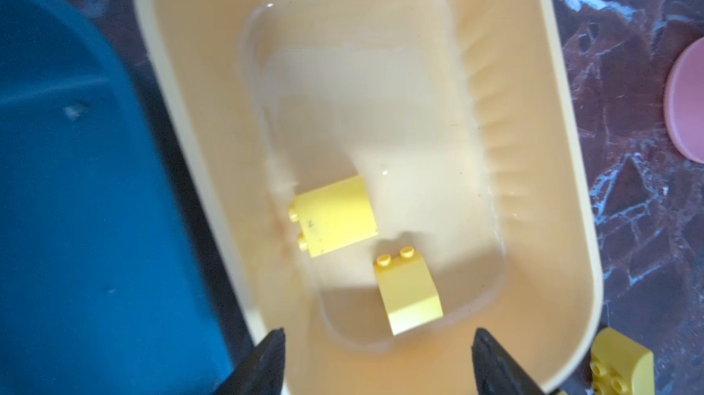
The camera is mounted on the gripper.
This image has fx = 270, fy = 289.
**Against the yellow lego seen at [621, 360], is the yellow tub seen at [383, 67] down or up in the picture? Return JSON.**
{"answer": "up"}

**Tell me whether the yellow tub seen at [383, 67] is left or right of the yellow lego seen at [621, 360] in the image. Return JSON.**
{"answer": "left"}

**What camera-frame translation would place the small yellow brick seen at [332, 214] exactly where the yellow lego seen at [621, 360] is (left/right, up/down, forward/back)? Answer in centimeters. Roughly is fine. Positive means right and up and forward. Return JSON.**
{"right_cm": 20, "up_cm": -11, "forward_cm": 5}

**If the camera-carrying gripper advances 20 centimetres, do the fingertips stop short of the point even with the yellow tub seen at [383, 67]? Return JSON.**
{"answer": false}

